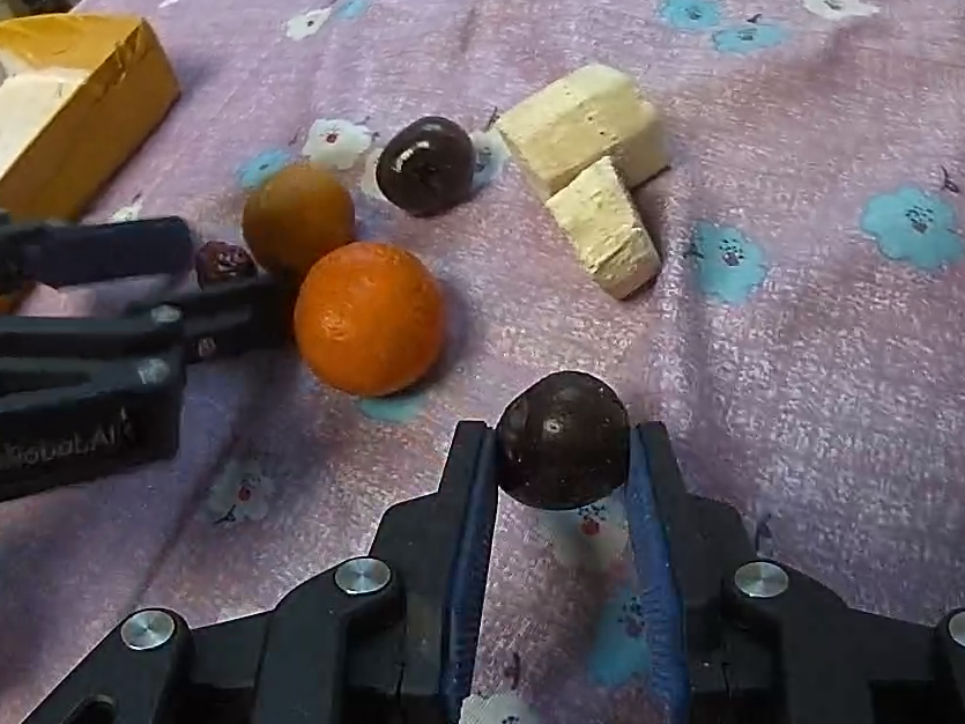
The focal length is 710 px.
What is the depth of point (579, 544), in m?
0.131
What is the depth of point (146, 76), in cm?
26.5
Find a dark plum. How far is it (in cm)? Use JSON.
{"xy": [561, 440], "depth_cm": 11.2}
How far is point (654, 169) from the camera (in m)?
0.178
